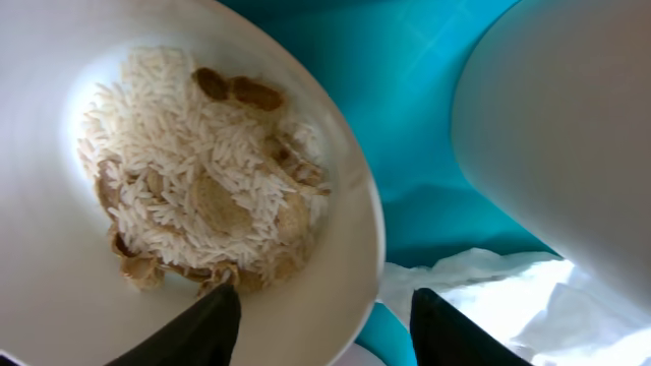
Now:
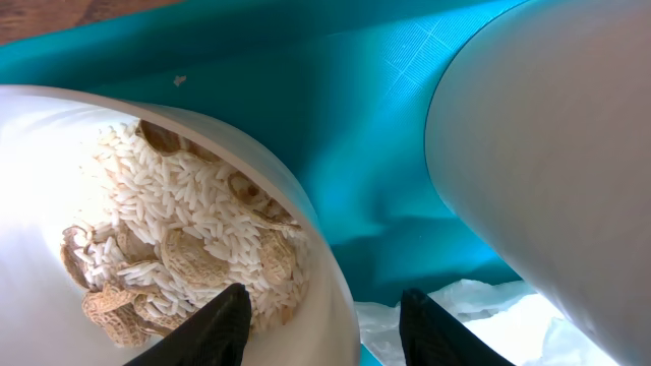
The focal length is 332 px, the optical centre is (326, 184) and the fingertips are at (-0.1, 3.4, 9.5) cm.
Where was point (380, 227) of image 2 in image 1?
[400, 193]
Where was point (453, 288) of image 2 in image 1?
[464, 255]
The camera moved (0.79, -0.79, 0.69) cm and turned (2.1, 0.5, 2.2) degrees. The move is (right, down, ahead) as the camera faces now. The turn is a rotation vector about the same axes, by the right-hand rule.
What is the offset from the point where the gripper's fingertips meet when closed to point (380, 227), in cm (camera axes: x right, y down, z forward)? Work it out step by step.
In image 1: (400, 193)
Lens distortion: small
Without the rotation = (400, 193) rotated by (-2.1, -0.5, -2.2) degrees = (398, 202)
Disparity in y = 202 - 227 = -25 px
Pixels from centre = 202 - 184 = 18 px
Depth = (focal length × move down - pixels from centre × move ahead) / disparity = (332 × (-0.79) - 18 × 0.69) / (-25) = (-262.28 - 12.42) / (-25) = -274.7 / (-25) = 11.0 cm
Right of the camera = (x - centre x) × depth / focal length = (380 - 326) × 11.0 / 332 = 1.8 cm
Down from the camera = (y - centre y) × depth / focal length = (227 - 184) × 11.0 / 332 = 1.4 cm
From the fingertips = (right, down, depth) - fingertips = (1.8, 1.4, 11.0) - (-0.1, 3.4, 9.5) = (1.9, -2.0, 1.5) cm
Between the fingers? no
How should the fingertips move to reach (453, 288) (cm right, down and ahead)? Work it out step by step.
In image 1: (464, 255)
Lens distortion: small
Without the rotation = (464, 255) rotated by (-2.1, -0.5, -2.2) degrees = (465, 262)
Disparity in y = 262 - 288 = -26 px
Pixels from centre = 262 - 184 = 78 px
Depth = (focal length × move down - pixels from centre × move ahead) / disparity = (332 × (-0.79) - 78 × 0.69) / (-26) = (-262.28 - 53.82) / (-26) = -316.1 / (-26) = 12.2 cm
Right of the camera = (x - centre x) × depth / focal length = (453 - 326) × 12.2 / 332 = 4.7 cm
Down from the camera = (y - centre y) × depth / focal length = (288 - 184) × 12.2 / 332 = 3.8 cm
From the fingertips = (right, down, depth) - fingertips = (4.7, 3.8, 12.2) - (-0.1, 3.4, 9.5) = (4.8, 0.4, 2.7) cm
Between the fingers? no
